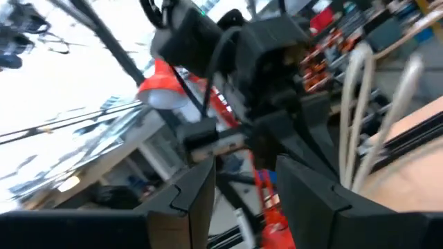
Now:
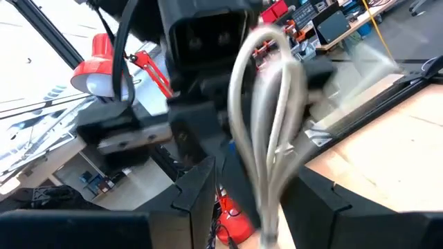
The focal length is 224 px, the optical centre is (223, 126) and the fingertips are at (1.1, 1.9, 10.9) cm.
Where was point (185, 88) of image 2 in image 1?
[255, 103]
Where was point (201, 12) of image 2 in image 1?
[278, 43]
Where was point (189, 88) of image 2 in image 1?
[259, 102]
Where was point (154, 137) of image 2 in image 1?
[234, 146]
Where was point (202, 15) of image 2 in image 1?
[278, 46]
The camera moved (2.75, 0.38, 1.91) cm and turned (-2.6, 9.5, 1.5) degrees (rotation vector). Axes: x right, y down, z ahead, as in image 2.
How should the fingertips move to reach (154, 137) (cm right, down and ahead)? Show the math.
Same point in image 1: (234, 146)
Lens distortion: small
With the camera's turn undone = (234, 146) rotated by (2.6, -9.5, -1.5) degrees = (197, 136)
Shift in x = 197 - 154 = 43 px
Pixels from centre = 197 - 223 = -26 px
Depth = (focal length · move right - pixels from centre · move ahead) / shift = (224 · 2.75 - (-26) · 1.91) / 43 = (616 - (-49.66)) / 43 = 665.66 / 43 = 15.5 cm
Right of the camera = (x - centre x) · depth / focal length = (154 - 223) · 15.5 / 224 = -4.8 cm
Down from the camera = (y - centre y) · depth / focal length = (137 - 126) · 15.5 / 224 = 0.8 cm
Offset = (right, down, depth) - fingertips = (-4.8, 0.8, 15.5) - (1.1, 1.9, 10.9) = (-5.9, -1.1, 4.6) cm
Would closing now pinch that exact spot? no
